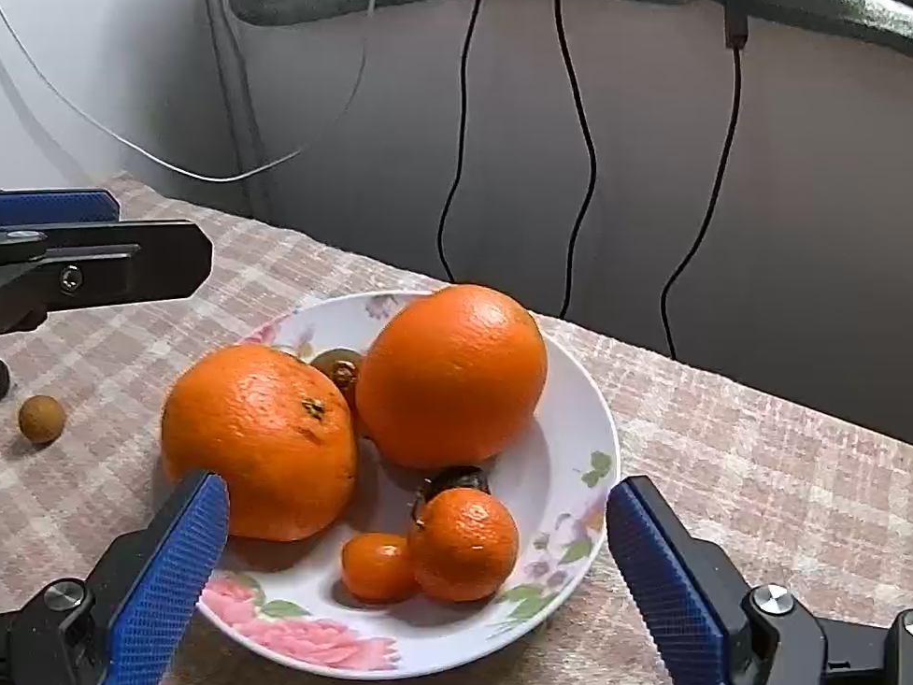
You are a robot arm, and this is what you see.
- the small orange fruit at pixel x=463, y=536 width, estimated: 3.4cm
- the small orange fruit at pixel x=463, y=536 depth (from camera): 16.3cm
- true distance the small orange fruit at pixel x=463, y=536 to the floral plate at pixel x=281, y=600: 6.9cm
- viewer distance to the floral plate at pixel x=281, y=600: 17.7cm
